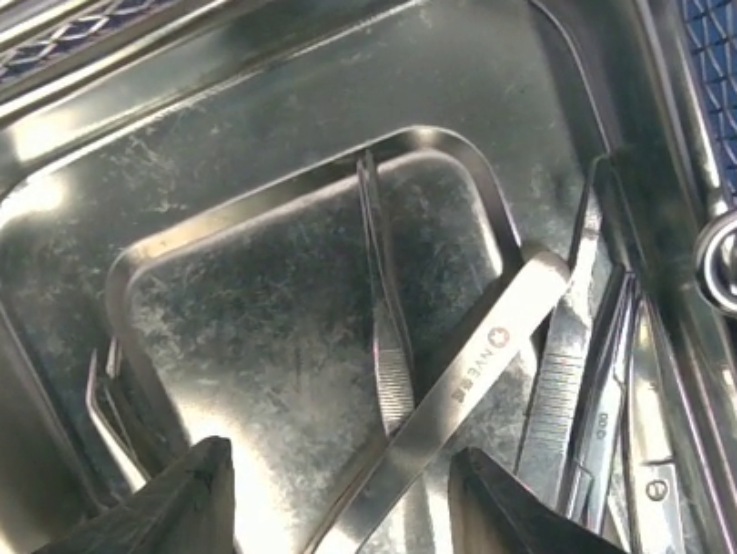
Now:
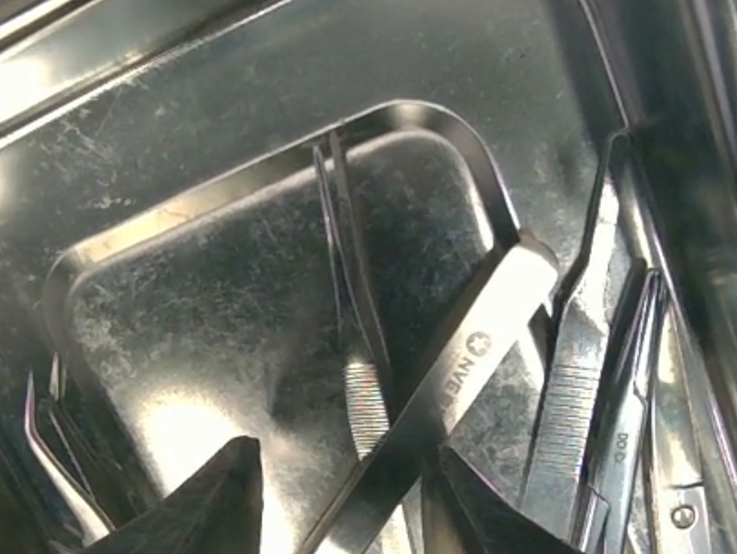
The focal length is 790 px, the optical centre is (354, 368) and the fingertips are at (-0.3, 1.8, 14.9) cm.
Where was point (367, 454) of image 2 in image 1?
[393, 430]
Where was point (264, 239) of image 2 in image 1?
[300, 241]
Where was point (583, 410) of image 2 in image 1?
[570, 394]
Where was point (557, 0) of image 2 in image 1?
[551, 46]
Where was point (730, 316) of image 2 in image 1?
[695, 315]
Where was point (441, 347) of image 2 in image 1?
[465, 338]
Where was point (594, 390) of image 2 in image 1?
[579, 376]
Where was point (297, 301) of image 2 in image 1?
[326, 295]
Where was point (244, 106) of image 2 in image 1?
[287, 128]
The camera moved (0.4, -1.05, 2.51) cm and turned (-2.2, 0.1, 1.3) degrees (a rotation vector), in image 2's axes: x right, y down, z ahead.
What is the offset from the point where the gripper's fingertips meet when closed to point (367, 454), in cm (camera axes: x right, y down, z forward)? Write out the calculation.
In image 1: (393, 430)
Lens distortion: small
With the camera's turn undone = (393, 430) rotated by (2.2, -0.1, -1.3) degrees = (393, 399)
Shift in y = 399 - 454 = -55 px
Pixels from centre = 399 - 368 = 31 px
Depth = (focal length × move down - pixels from centre × move ahead) / shift = (790 × (-1.05) - 31 × 2.51) / (-55) = (-829.5 - 77.81) / (-55) = -907.31 / (-55) = 16.5 cm
Right of the camera = (x - centre x) × depth / focal length = (367 - 354) × 16.5 / 790 = 0.3 cm
Down from the camera = (y - centre y) × depth / focal length = (454 - 368) × 16.5 / 790 = 1.8 cm
From the fingertips = (right, down, depth) - fingertips = (0.3, 1.8, 16.5) - (-0.3, 1.8, 14.9) = (0.6, 0.0, 1.6) cm
Between the fingers? maybe
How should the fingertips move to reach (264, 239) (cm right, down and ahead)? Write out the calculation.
In image 1: (300, 241)
Lens distortion: small
With the camera's turn undone = (300, 241) rotated by (2.2, -0.1, -1.3) degrees = (295, 211)
Shift in x = 295 - 264 = 31 px
Pixels from centre = 295 - 354 = -59 px
Depth = (focal length × move right - pixels from centre × move ahead) / shift = (790 × 0.4 - (-59) × 2.51) / 31 = (316 - (-148.09)) / 31 = 464.09 / 31 = 15.0 cm
Right of the camera = (x - centre x) × depth / focal length = (264 - 354) × 15.0 / 790 = -1.7 cm
Down from the camera = (y - centre y) × depth / focal length = (239 - 368) × 15.0 / 790 = -2.4 cm
From the fingertips = (right, down, depth) - fingertips = (-1.7, -2.4, 15.0) - (-0.3, 1.8, 14.9) = (-1.4, -4.2, 0.1) cm
Between the fingers? no
